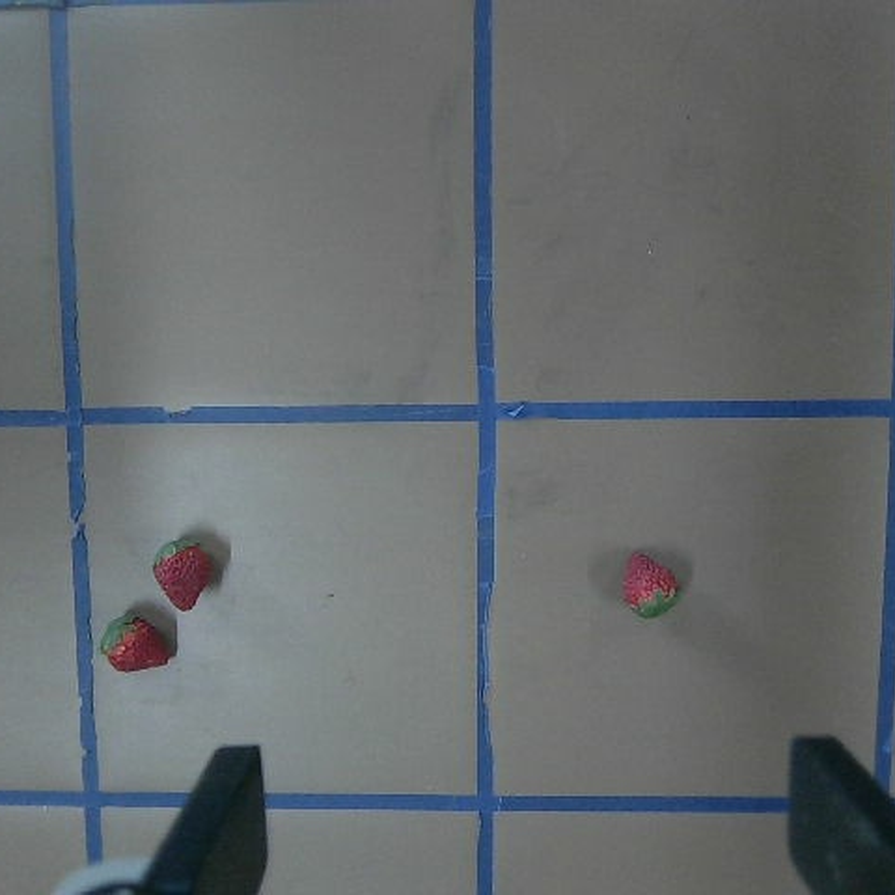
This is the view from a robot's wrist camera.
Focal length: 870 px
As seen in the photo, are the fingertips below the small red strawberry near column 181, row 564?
yes
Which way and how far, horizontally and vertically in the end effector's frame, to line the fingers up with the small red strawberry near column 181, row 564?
6.7 inches to the left, then 1.6 inches down
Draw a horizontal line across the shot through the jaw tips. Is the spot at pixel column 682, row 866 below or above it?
below
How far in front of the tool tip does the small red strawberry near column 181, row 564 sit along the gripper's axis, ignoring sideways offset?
12.8 inches
